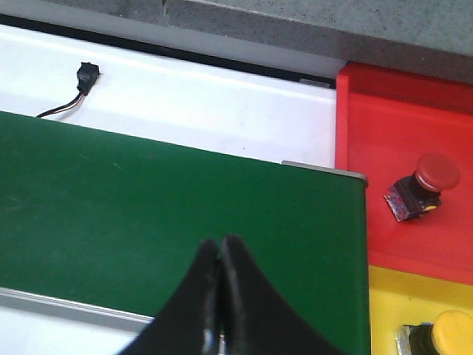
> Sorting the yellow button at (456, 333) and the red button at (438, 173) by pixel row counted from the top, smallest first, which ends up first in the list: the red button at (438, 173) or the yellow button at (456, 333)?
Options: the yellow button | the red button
the red button
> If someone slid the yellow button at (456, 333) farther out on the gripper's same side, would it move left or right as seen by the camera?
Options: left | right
right
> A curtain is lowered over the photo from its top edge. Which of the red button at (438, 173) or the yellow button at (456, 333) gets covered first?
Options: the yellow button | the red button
the red button
